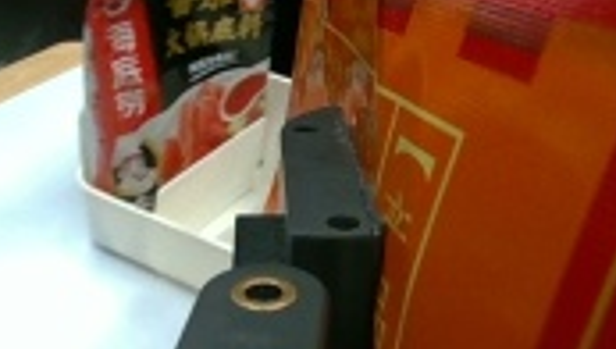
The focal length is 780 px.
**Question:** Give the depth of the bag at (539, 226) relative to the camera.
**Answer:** about 0.058 m

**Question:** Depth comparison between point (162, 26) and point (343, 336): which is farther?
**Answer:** point (162, 26)

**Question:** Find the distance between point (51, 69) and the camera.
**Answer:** about 0.741 m

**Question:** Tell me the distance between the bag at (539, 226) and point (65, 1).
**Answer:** about 1.675 m

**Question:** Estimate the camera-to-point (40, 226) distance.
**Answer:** about 0.513 m

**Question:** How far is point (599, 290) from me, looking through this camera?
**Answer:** about 0.051 m

